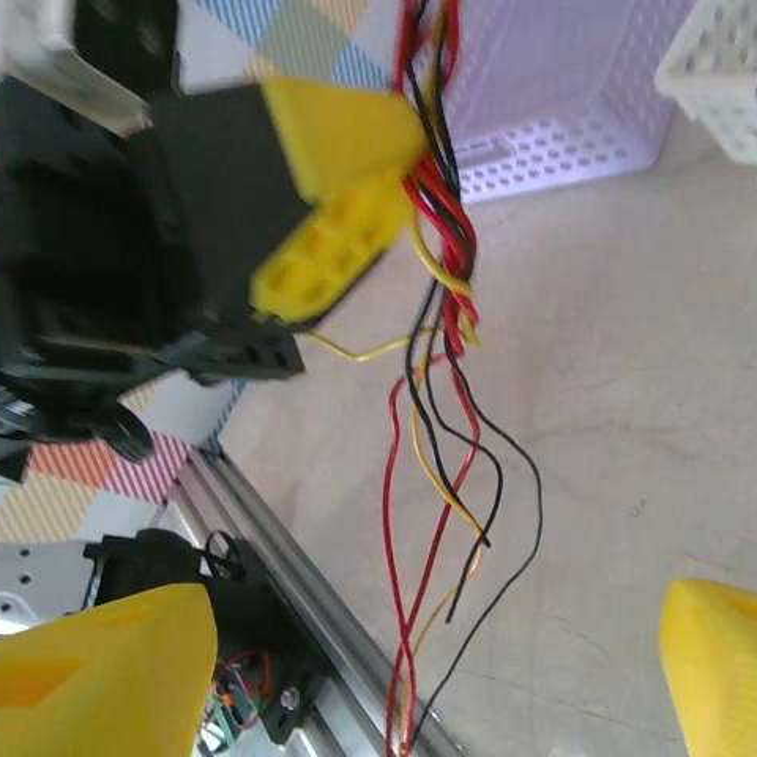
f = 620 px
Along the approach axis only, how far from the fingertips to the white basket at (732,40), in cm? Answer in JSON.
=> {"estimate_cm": 31.7}
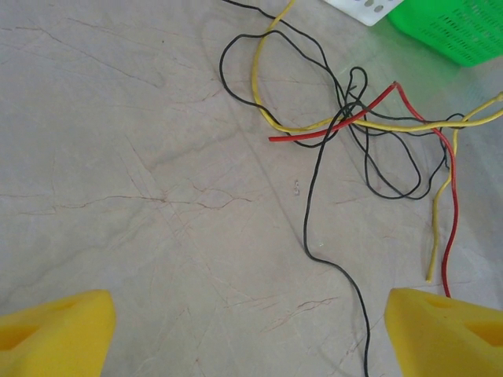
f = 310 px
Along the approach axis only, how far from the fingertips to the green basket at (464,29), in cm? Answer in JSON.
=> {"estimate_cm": 33.2}
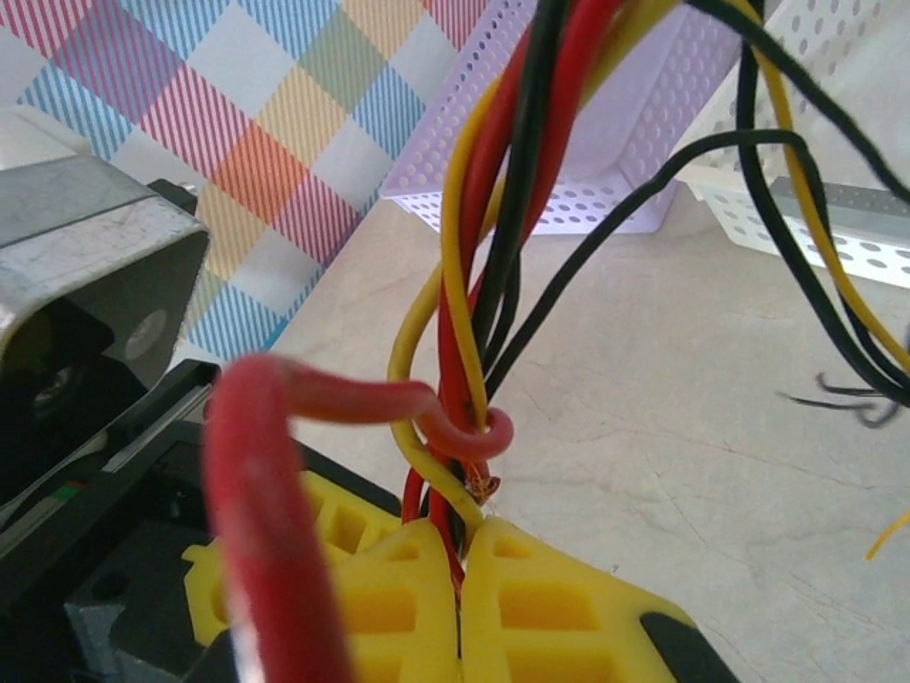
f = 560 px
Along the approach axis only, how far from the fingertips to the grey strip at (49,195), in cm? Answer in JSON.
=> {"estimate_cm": 1.0}
